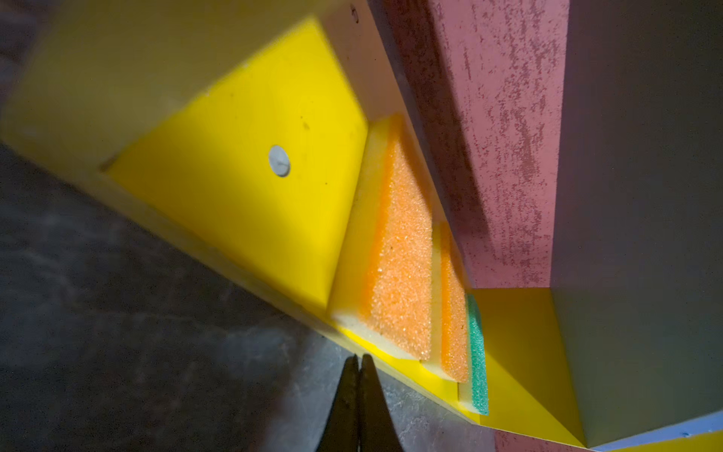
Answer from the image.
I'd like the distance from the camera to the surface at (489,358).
408 mm

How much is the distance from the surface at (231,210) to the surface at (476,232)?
536 mm

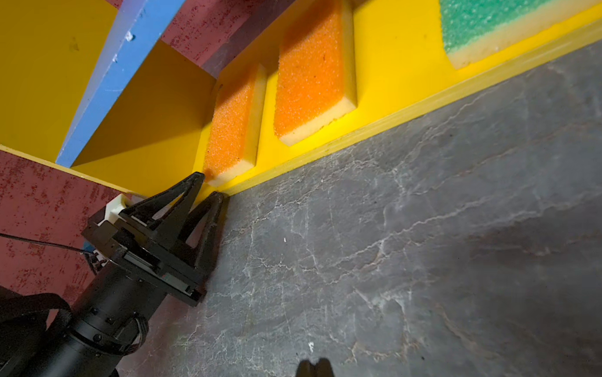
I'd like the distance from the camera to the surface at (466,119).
167 mm

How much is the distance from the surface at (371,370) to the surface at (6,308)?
243 mm

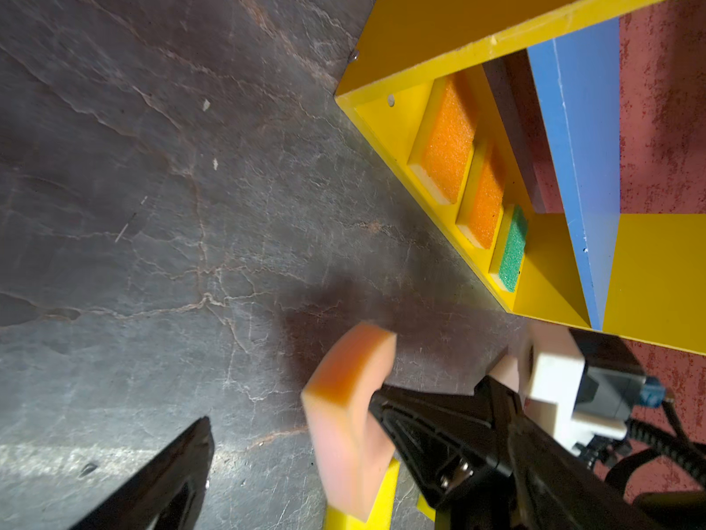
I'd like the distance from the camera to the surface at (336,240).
244 mm

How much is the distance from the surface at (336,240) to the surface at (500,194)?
270 mm

